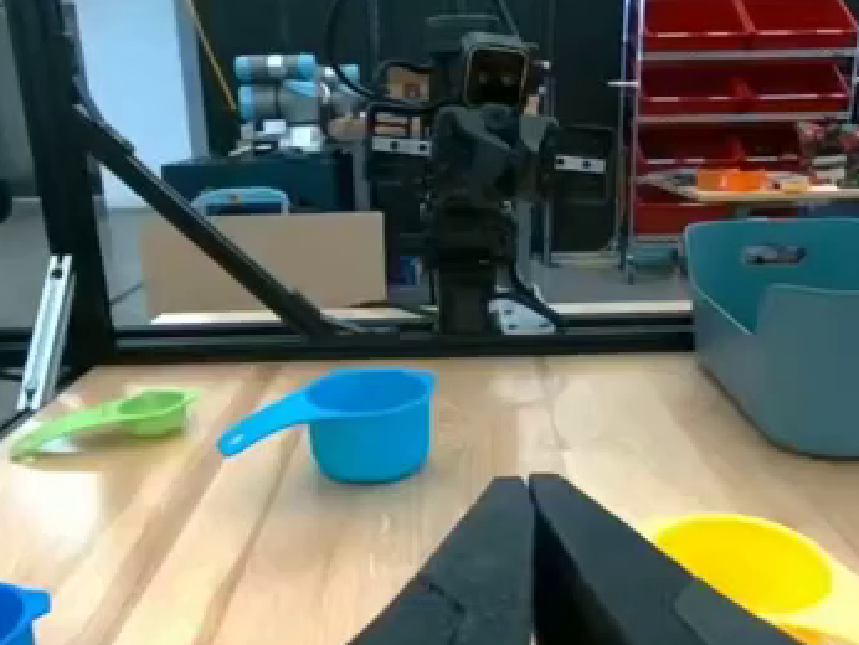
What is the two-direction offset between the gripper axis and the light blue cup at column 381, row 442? left by 0.050 m, down by 0.164 m
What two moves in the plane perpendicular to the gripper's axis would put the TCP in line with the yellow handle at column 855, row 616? right by 0.147 m, down by 0.140 m
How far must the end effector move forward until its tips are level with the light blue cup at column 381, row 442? 0.358 m
